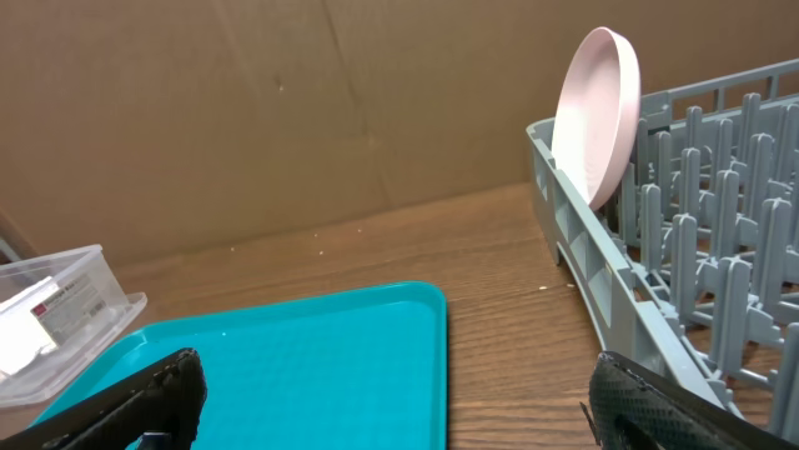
| fingertips to the teal tray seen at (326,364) | 30.4 cm. |
